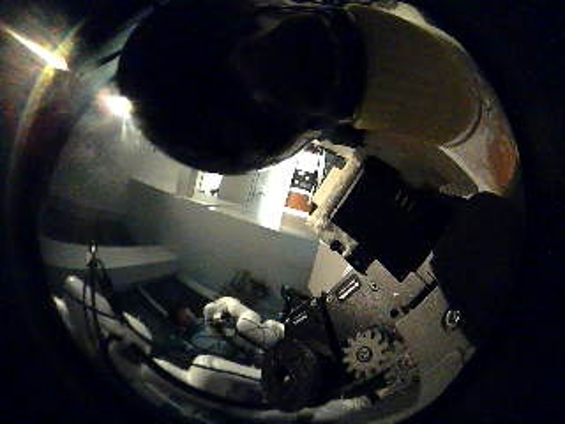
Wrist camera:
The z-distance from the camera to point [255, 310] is 2.29 metres.
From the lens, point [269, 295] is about 2.29 metres away.
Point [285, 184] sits 5.30 metres from the camera.
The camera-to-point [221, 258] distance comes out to 2.42 metres.
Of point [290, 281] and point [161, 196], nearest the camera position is point [290, 281].
